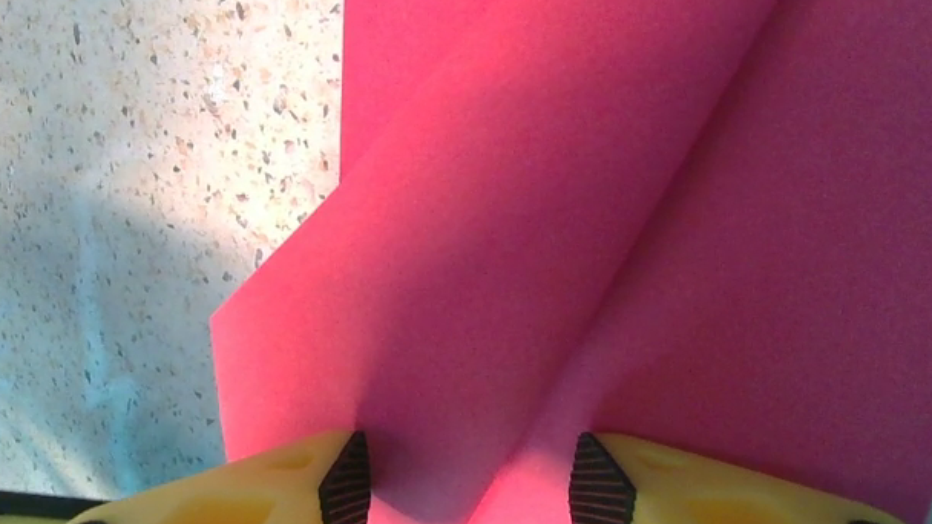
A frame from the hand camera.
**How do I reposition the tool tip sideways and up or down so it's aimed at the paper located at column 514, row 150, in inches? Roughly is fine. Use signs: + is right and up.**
0, 2

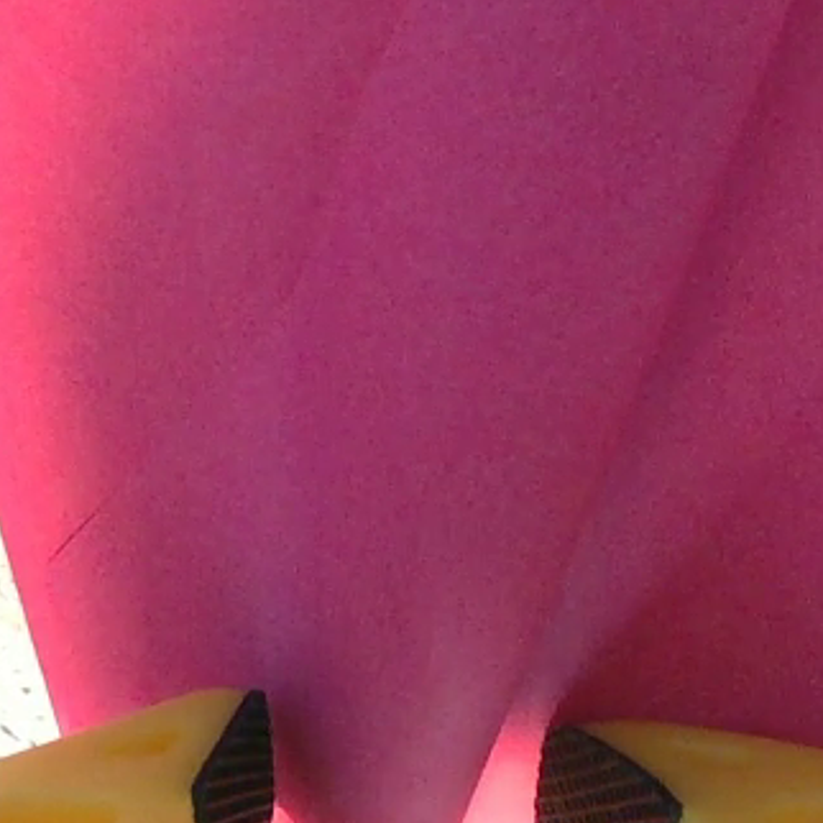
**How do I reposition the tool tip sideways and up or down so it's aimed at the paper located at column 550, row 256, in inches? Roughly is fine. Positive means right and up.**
0, 2

